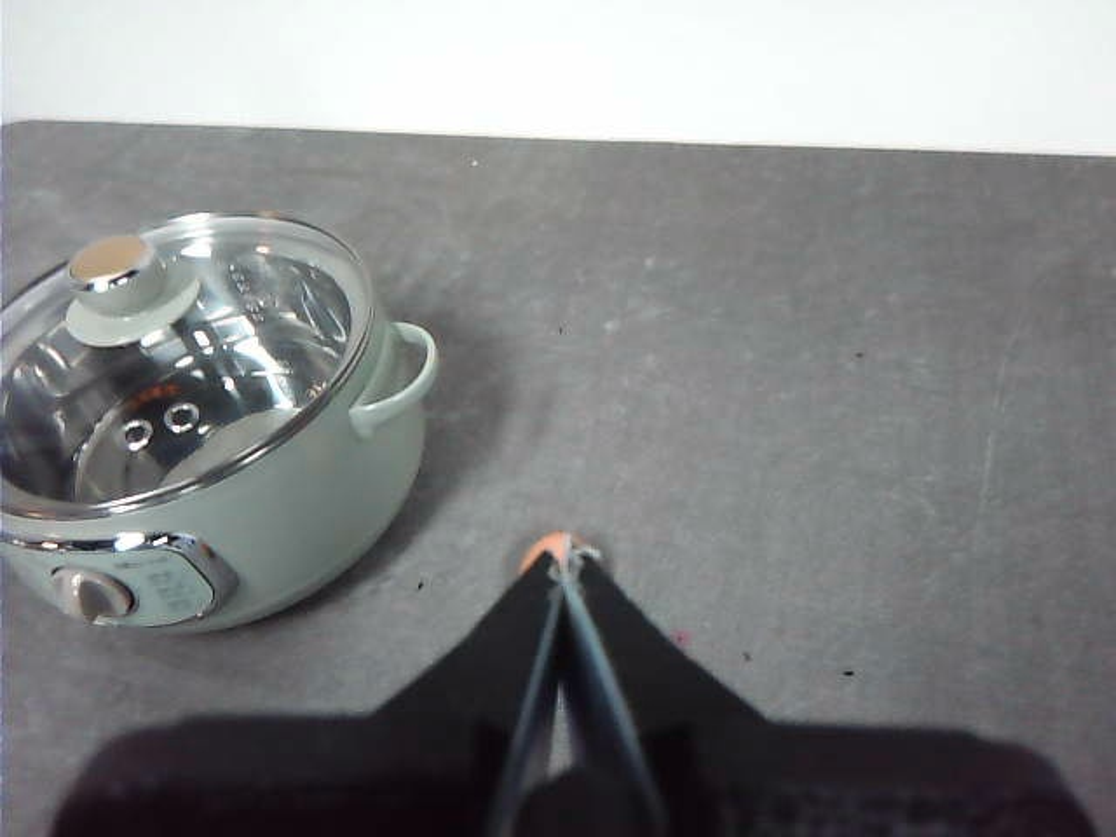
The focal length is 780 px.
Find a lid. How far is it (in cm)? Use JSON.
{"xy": [187, 340], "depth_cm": 50.5}
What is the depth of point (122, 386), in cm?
49.4
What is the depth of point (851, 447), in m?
0.51
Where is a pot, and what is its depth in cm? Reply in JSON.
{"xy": [211, 393], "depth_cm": 52.3}
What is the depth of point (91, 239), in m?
0.75
